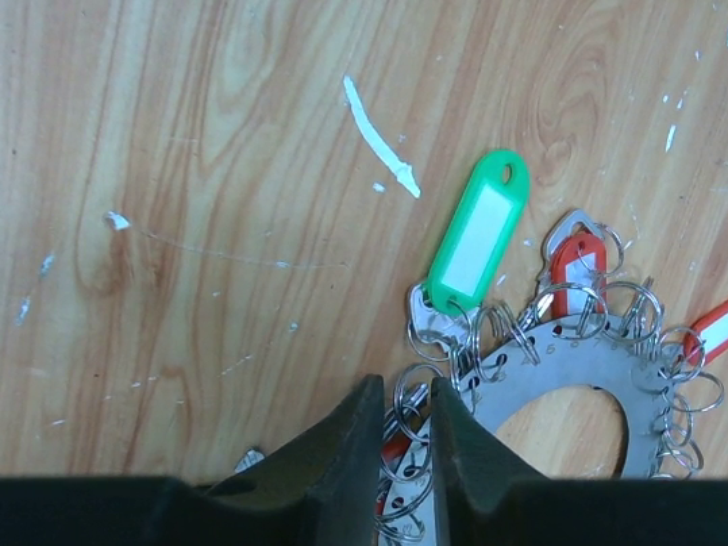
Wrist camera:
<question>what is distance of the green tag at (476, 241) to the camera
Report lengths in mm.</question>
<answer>Somewhere near 149 mm.</answer>
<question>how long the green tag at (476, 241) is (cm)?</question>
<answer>4.9 cm.</answer>
